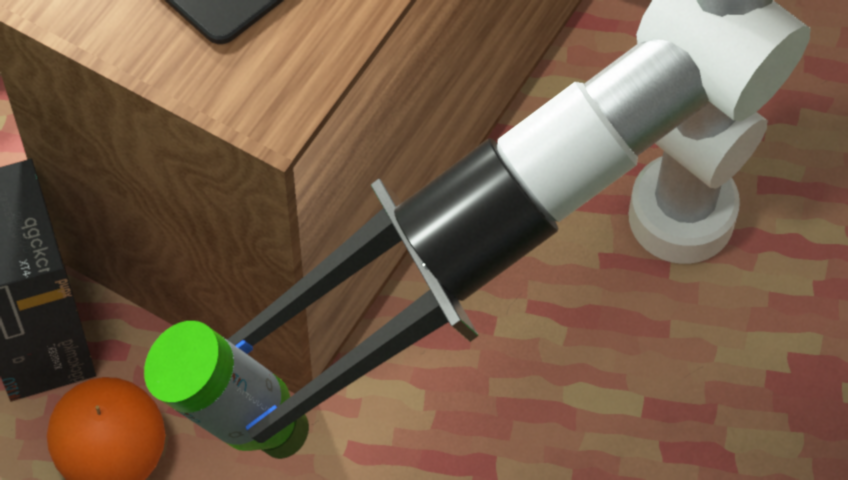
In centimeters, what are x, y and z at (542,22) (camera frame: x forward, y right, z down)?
(160.8, 9.1, -16.7)

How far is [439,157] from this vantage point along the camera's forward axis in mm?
1549

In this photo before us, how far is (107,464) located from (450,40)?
1.440 feet

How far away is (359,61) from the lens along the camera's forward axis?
48.26 inches

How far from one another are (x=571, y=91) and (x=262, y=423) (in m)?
0.232

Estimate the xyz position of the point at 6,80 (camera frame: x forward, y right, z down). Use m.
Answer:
(1.303, -0.260, -0.099)

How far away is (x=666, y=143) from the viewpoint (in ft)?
4.633

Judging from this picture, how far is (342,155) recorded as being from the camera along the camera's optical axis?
1.549 meters

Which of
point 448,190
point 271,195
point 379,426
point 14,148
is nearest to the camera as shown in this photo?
point 448,190

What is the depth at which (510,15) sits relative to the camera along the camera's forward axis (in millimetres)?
1611

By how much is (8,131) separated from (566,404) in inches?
18.39

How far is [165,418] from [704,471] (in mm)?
375

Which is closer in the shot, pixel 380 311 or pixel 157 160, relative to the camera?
pixel 157 160

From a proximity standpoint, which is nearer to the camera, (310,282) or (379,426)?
(310,282)

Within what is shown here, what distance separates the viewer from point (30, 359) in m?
1.416

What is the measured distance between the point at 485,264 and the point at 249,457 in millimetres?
438

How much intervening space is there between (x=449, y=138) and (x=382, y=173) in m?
0.058

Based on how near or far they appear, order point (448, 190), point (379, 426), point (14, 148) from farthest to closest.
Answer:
point (14, 148), point (379, 426), point (448, 190)

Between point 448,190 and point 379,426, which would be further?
point 379,426

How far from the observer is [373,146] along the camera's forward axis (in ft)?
5.096

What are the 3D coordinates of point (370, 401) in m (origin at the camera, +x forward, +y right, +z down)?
(1.463, -0.037, 0.113)

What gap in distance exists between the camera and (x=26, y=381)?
144.1 centimetres

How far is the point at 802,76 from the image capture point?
1597 mm
